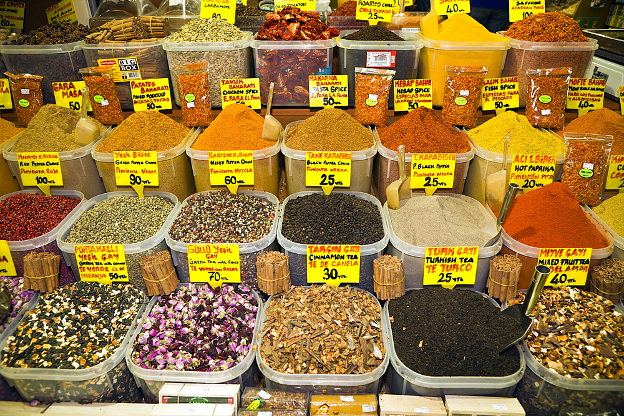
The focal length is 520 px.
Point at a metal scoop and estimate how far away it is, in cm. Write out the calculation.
Pixel: (526, 305)
Endpoints: (502, 353), (545, 266)
Span in pixels = √((545 − 502)² + (353 − 266)²) = 97 px
Actual span ≈ 21.5 cm
Depth = focal length × actual span ÷ span in pixels = 520 × 21.5 ÷ 97 = 115.3 cm
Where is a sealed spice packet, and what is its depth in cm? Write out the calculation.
Pixel: (586, 164)
Endpoints: (585, 203), (588, 133)
Span in pixels = √((588 − 585)² + (203 − 133)²) = 70 px
Actual span ≈ 19.4 cm
Depth = focal length × actual span ÷ span in pixels = 520 × 19.4 ÷ 70 = 144.1 cm
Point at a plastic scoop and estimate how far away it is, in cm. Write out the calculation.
Pixel: (399, 184)
Endpoints: (395, 209), (404, 146)
Span in pixels = √((404 − 395)² + (209 − 146)²) = 64 px
Actual span ≈ 17.6 cm
Depth = focal length × actual span ÷ span in pixels = 520 × 17.6 ÷ 64 = 143.0 cm
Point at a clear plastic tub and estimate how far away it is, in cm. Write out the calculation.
Pixel: (443, 384)
Endpoints: (390, 365), (515, 388)
Span in pixels = √((515 − 390)² + (388 − 365)²) = 127 px
Actual span ≈ 27.9 cm
Depth = focal length × actual span ÷ span in pixels = 520 × 27.9 ÷ 127 = 114.2 cm
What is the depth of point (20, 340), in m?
1.22
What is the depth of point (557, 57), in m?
1.54
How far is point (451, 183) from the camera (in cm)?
146.1
